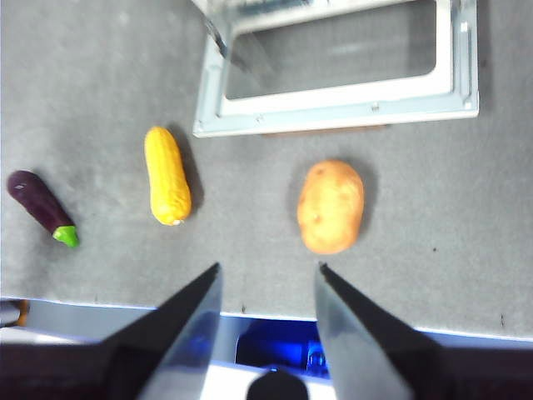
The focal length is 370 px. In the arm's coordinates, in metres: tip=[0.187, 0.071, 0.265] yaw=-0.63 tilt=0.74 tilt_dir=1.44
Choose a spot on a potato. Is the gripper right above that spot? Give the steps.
Potato: at (331, 197)
Spot straight below the gripper: (375, 291)
Error right in the picture: about -0.026 m
Error up in the picture: about 0.081 m
Picture right, in the arm's axes = (cos(yaw), sin(yaw)) = (cos(-0.63), sin(-0.63)) = (0.808, -0.589)
Picture up, in the arm's axes = (-sin(yaw), cos(yaw)) = (0.589, 0.808)
Move = error right * picture right + error up * picture up = -0.026 * (0.808, -0.589) + 0.081 * (0.589, 0.808) = (0.027, 0.081) m
Goal = tip + move = (0.187, 0.071) + (0.027, 0.081) = (0.214, 0.152) m
Distance to move = sqrt(0.027^2 + 0.081^2) = 0.085 m
Lined up (within 0.02 m)? 0.085 >= 0.02, so no
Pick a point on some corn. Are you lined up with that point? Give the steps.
Corn: at (169, 187)
Spot straight below the gripper: (375, 291)
Error right in the picture: about -0.223 m
Error up in the picture: about 0.116 m
Picture right, in the arm's axes = (cos(yaw), sin(yaw)) = (cos(-0.63), sin(-0.63)) = (0.808, -0.589)
Picture up, in the arm's axes = (-sin(yaw), cos(yaw)) = (0.589, 0.808)
Move = error right * picture right + error up * picture up = -0.223 * (0.808, -0.589) + 0.116 * (0.589, 0.808) = (-0.112, 0.225) m
Goal = tip + move = (0.187, 0.071) + (-0.112, 0.225) = (0.075, 0.296) m
Distance to move = sqrt((-0.112)^2 + 0.225^2) = 0.251 m
Lined up (within 0.02 m)? 0.251 >= 0.02, so no
